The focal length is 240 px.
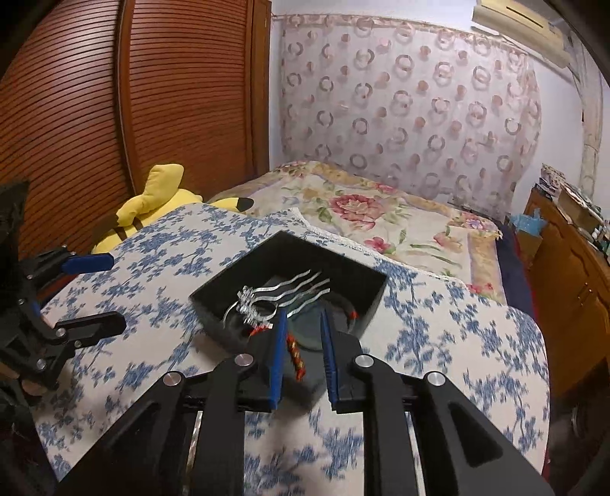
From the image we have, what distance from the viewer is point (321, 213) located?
3.216 ft

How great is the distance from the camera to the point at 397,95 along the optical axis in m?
1.419

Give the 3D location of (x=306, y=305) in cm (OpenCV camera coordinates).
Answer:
(0.3, 5.0, 24.2)

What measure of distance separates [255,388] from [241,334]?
151 mm

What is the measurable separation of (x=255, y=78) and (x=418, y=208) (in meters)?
1.126

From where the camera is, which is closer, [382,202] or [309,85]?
[382,202]

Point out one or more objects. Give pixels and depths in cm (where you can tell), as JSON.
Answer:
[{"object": "red braided bracelet", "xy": [296, 354]}, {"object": "silver hair comb", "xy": [281, 296], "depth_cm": 23.8}, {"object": "wooden wardrobe", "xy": [114, 114]}]

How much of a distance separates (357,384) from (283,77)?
2.363 metres

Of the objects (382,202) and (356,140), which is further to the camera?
(356,140)

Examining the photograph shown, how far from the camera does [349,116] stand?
1.702 meters

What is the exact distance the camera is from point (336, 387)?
6.8cm

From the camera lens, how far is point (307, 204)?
3.383ft

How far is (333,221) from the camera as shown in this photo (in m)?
0.934

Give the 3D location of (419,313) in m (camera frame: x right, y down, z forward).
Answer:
(0.131, 0.063, 0.240)

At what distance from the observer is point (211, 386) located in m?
0.065

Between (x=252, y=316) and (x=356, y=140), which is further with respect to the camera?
(x=356, y=140)

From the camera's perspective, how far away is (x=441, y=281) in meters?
0.280

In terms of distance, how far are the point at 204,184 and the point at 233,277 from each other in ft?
3.205
